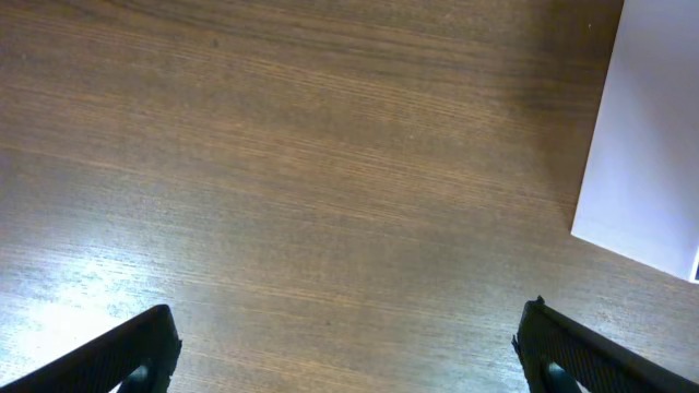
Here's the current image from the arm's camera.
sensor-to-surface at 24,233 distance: 26.1 cm
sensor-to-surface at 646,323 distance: 27.5 cm
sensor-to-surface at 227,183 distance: 25.7 cm
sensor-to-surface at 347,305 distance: 27.1 cm
